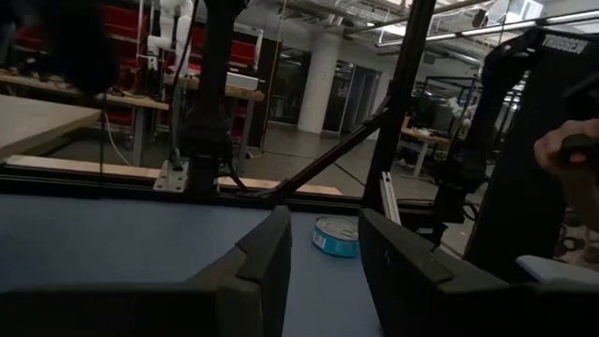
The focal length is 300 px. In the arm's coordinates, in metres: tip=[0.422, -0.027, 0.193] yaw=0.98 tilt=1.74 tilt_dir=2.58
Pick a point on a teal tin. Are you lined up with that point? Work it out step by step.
Teal tin: at (335, 229)
Where the gripper would land, going straight down: below the image
Error right in the image ≈ 0.071 m
Error up in the image ≈ 0.370 m
Image right, in the arm's axes = (cos(yaw), sin(yaw)) = (cos(0.98), sin(0.98)) = (0.557, 0.830)
Image up, in the arm's axes = (-sin(yaw), cos(yaw)) = (-0.830, 0.557)
Move = error right * image right + error up * image up = 0.071 * (0.557, 0.830) + 0.370 * (-0.830, 0.557) = (-0.268, 0.265) m
Target = tip + move = (0.422, -0.027) + (-0.268, 0.265) = (0.154, 0.238) m
Distance to move = sqrt((-0.268)^2 + 0.265^2) = 0.377 m
Lined up (within 0.02 m)? 0.377 >= 0.02, so no
